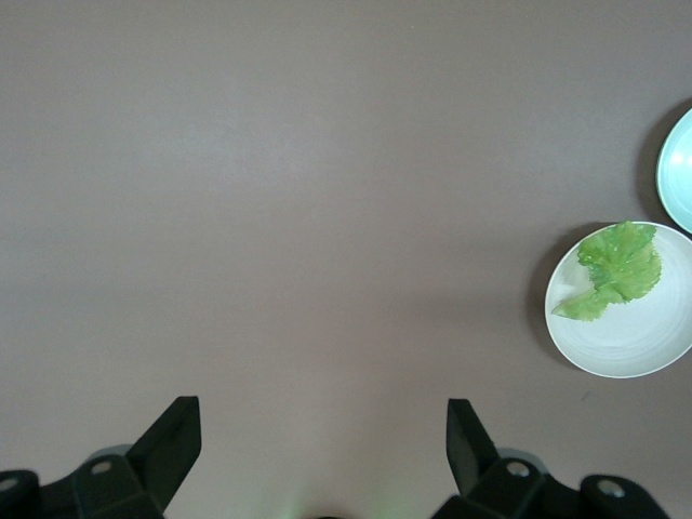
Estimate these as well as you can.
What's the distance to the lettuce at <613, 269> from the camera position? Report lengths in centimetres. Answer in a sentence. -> The lettuce at <613, 269> lies at roughly 57.4 centimetres from the camera.
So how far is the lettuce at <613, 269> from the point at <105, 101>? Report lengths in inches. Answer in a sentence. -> Measured point to point, the lettuce at <613, 269> and the point at <105, 101> are 29.8 inches apart.
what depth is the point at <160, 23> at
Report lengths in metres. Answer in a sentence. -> The distance between the lens and the point at <160, 23> is 0.573 metres.
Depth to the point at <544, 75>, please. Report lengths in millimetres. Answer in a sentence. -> Along the camera's viewing axis, the point at <544, 75> is 554 millimetres out.
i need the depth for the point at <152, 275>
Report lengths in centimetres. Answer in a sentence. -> The camera is separated from the point at <152, 275> by 64.2 centimetres.
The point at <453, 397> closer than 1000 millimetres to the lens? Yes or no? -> Yes
